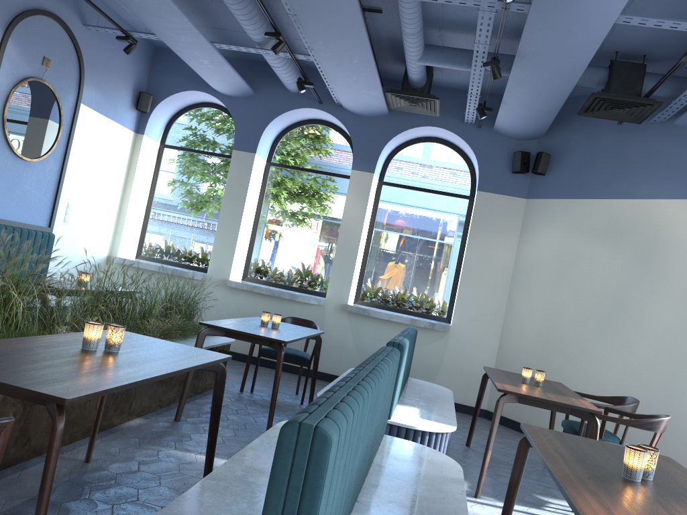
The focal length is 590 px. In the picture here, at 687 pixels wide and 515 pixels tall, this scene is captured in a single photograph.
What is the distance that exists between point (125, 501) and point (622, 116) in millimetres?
5407

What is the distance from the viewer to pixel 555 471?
6.94 feet

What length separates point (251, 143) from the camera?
7815 mm

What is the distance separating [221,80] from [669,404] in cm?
599

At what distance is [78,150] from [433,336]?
4758 millimetres

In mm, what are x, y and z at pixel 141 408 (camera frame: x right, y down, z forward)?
(-1479, 1106, 4351)

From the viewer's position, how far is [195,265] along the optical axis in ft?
27.4

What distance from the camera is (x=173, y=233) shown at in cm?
844

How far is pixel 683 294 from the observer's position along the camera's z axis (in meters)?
5.54

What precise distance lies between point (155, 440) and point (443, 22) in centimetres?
449

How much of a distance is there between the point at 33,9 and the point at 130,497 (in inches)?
200

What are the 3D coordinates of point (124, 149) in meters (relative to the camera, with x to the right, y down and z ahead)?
(-2.90, -1.43, 7.89)

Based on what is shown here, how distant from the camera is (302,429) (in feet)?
4.26

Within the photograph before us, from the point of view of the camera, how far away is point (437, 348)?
7.24 meters

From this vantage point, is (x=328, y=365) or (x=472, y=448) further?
(x=328, y=365)

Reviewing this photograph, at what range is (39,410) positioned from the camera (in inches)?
124

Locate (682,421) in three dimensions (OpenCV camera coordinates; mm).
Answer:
(3046, 1473, 5343)

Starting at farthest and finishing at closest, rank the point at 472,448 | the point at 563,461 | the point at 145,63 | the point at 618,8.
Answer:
1. the point at 145,63
2. the point at 472,448
3. the point at 618,8
4. the point at 563,461

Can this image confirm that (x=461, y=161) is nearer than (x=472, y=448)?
No

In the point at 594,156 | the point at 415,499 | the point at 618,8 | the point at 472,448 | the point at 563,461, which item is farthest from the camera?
the point at 594,156

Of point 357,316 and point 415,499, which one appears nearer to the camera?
point 415,499

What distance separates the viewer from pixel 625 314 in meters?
5.95

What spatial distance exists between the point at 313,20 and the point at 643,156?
3.63m
